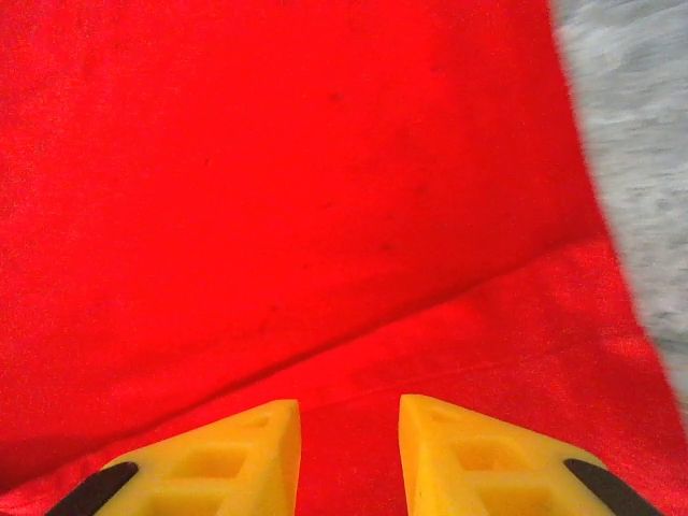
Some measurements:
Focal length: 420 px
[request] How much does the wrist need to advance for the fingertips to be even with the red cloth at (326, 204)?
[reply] Roughly 87 millimeters
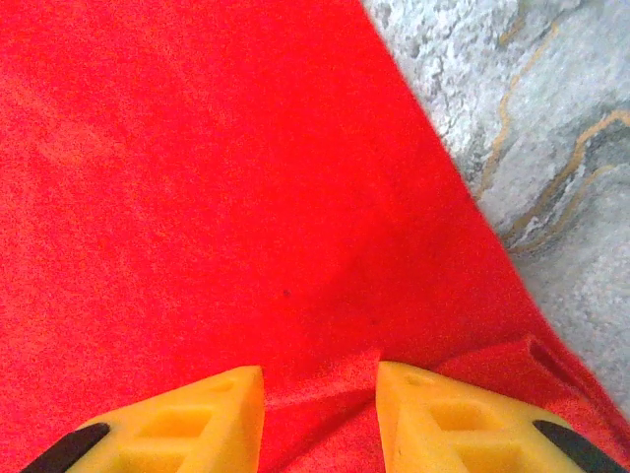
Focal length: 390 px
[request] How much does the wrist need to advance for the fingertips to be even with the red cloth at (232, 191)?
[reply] Roughly 39 millimeters
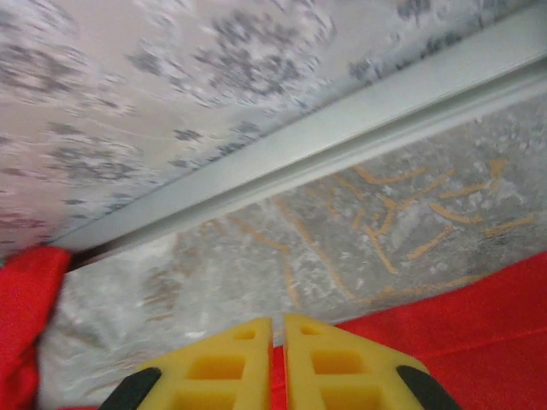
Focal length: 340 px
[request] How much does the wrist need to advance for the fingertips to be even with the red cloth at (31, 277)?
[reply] Roughly 148 millimeters
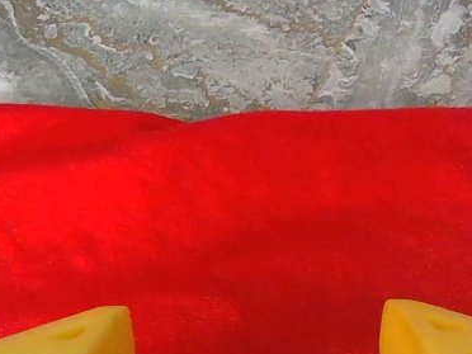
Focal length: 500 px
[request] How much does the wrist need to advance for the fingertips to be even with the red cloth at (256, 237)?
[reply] Roughly 48 millimeters
